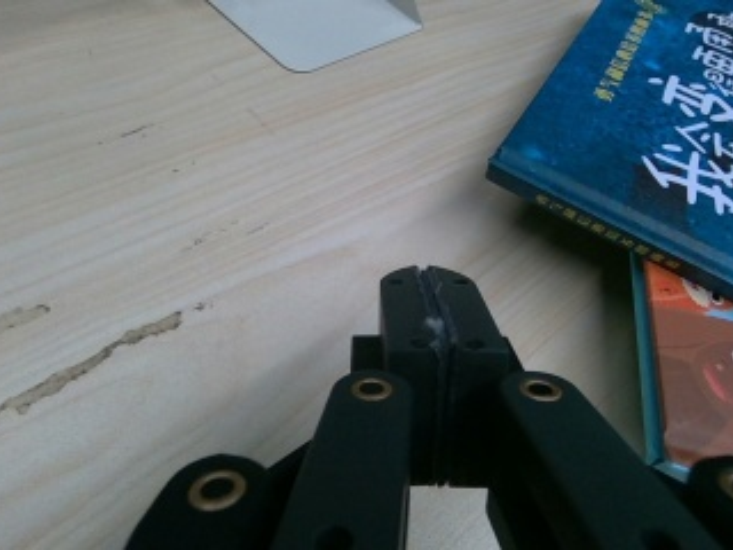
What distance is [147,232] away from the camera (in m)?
0.166

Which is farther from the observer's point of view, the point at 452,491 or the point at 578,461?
the point at 452,491

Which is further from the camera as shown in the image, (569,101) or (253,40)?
(253,40)

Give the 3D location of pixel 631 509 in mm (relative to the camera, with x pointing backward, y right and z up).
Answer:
(-50, 27, -24)

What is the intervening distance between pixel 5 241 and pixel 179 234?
5.1cm

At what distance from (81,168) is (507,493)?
174mm

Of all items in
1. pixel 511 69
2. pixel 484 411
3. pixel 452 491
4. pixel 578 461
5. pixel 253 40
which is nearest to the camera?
pixel 578 461

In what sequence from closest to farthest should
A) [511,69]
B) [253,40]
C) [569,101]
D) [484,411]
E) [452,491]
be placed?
[484,411] → [452,491] → [569,101] → [253,40] → [511,69]

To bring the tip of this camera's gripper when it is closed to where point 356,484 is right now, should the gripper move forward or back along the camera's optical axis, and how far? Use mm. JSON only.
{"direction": "back", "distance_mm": 58}

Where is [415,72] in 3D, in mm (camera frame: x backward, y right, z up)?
(-239, 24, 98)

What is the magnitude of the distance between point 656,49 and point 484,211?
0.370ft

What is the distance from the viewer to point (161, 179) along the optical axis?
0.179m

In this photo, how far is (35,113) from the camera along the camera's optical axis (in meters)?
0.188

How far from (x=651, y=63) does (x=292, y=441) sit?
0.208m

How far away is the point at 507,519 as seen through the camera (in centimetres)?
7.2

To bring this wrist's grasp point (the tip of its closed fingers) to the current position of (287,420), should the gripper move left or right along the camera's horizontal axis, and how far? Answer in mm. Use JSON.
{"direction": "left", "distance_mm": 35}

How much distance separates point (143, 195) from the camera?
0.571 ft

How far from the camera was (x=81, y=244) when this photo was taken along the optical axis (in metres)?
0.160

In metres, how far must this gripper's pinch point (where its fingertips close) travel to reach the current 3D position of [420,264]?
0.064

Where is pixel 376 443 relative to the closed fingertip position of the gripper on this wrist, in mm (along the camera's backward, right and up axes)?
(51, -11, -14)

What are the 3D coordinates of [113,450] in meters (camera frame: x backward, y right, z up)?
(-0.128, -0.064, -0.045)

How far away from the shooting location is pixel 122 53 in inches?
8.45

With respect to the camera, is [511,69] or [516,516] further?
[511,69]

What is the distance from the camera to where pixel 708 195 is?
0.527 feet

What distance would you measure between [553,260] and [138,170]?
0.510 feet

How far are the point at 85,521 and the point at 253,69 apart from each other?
0.182m

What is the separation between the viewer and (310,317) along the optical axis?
15.7 cm
